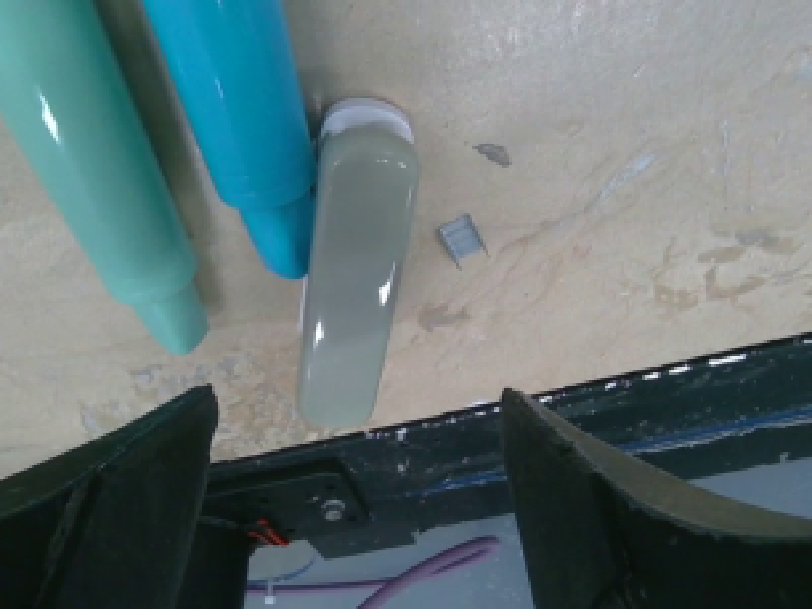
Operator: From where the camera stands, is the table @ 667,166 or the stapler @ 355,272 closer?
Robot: The stapler.
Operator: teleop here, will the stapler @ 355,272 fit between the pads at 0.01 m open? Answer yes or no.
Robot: No.
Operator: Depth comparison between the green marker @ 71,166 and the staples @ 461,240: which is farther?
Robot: The staples.
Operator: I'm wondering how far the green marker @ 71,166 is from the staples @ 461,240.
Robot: 0.131 m.
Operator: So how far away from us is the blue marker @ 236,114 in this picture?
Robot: 0.140 m.
